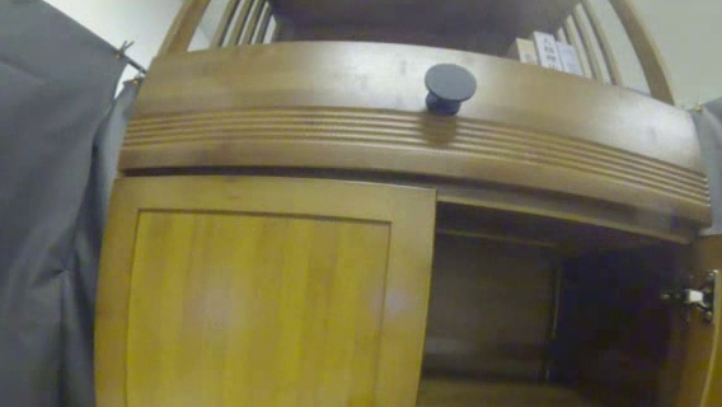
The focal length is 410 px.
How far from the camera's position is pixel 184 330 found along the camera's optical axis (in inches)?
11.23

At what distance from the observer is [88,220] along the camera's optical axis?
3.585 feet

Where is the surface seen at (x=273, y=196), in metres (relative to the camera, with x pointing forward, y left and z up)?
(0.313, 0.067, 0.008)

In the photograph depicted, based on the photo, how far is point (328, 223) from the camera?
12.17 inches

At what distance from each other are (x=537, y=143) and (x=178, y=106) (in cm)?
32.8

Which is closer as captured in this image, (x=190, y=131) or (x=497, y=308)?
(x=190, y=131)

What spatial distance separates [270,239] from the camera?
0.304m

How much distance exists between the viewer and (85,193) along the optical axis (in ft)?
3.757

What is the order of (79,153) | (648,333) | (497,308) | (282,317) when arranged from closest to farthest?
1. (282,317)
2. (648,333)
3. (497,308)
4. (79,153)

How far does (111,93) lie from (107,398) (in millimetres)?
1513

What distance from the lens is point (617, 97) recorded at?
0.395 m

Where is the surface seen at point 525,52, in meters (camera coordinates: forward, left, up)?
(0.599, -0.269, 0.302)

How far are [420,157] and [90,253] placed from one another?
1127 millimetres

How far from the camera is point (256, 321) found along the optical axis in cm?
28.8

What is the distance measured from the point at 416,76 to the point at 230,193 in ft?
0.672

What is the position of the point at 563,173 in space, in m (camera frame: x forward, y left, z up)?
(0.350, -0.188, 0.042)

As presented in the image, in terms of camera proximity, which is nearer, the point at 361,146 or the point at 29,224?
the point at 361,146

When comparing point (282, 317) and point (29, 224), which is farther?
point (29, 224)

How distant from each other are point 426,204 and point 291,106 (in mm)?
150

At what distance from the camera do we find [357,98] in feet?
1.161

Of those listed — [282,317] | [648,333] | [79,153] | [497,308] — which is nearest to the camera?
[282,317]

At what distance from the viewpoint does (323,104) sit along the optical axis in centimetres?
34.9

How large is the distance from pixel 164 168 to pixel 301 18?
655 millimetres
